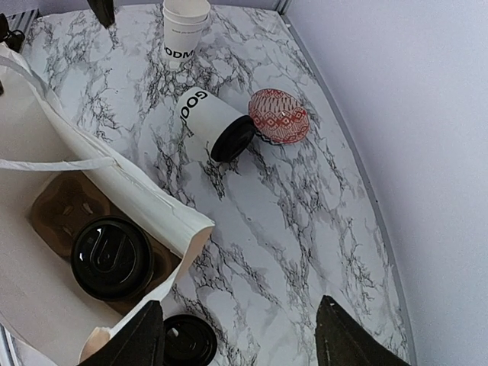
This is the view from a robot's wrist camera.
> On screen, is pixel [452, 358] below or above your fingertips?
below
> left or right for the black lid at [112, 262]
left
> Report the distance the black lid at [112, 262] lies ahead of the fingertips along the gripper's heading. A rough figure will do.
10 cm
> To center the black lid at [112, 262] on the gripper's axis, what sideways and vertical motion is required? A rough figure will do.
12 cm to the left; 8 cm down
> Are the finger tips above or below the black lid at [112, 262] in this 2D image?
below
